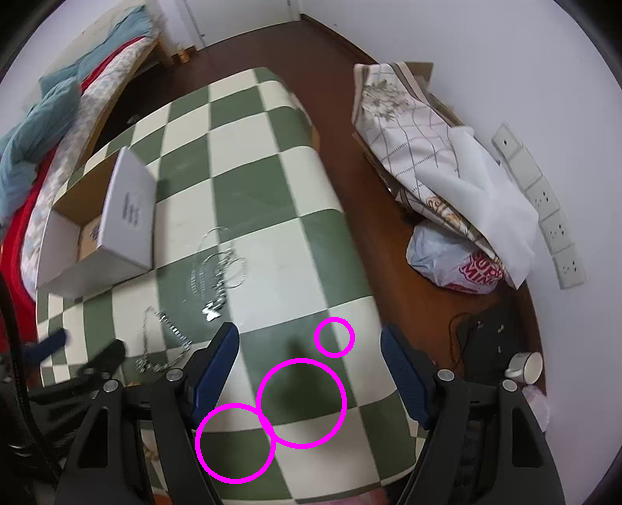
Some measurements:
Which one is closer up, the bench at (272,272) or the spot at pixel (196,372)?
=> spot at pixel (196,372)
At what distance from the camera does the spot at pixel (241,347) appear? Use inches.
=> 7.0
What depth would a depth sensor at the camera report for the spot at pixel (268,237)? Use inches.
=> 7.9
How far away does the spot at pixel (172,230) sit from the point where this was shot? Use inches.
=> 8.5
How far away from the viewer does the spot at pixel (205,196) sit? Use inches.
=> 8.7
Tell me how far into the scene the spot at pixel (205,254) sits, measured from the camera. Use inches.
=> 8.0
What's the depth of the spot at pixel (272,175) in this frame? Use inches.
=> 8.6
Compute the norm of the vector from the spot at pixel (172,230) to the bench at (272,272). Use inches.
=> 4.7
